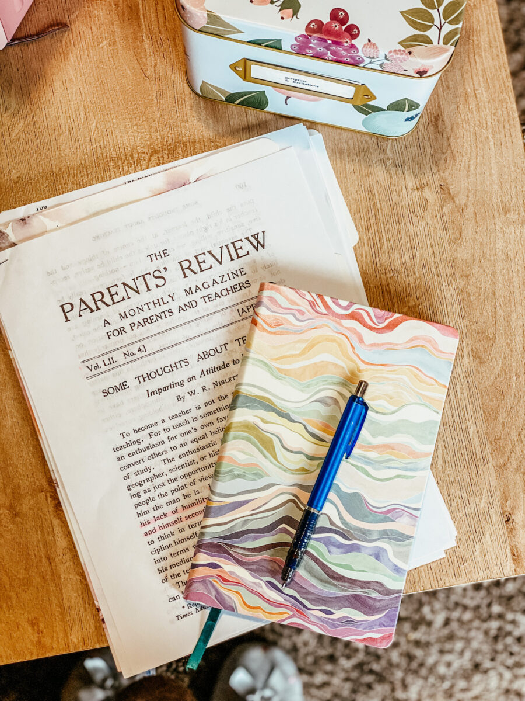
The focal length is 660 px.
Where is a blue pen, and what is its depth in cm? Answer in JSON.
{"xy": [326, 478], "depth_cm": 41.6}
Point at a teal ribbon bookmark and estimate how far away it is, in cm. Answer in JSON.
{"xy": [203, 638], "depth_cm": 43.7}
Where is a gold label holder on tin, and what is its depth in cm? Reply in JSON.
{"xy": [302, 82], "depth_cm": 40.9}
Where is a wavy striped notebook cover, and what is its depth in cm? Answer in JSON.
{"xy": [296, 448], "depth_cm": 42.8}
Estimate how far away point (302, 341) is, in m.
0.429
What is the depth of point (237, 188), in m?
0.456
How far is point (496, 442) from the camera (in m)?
0.453
